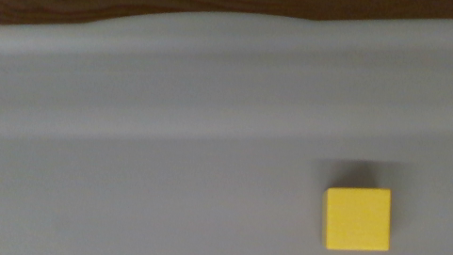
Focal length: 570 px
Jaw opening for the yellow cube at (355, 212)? Roughly 4.6 cm.
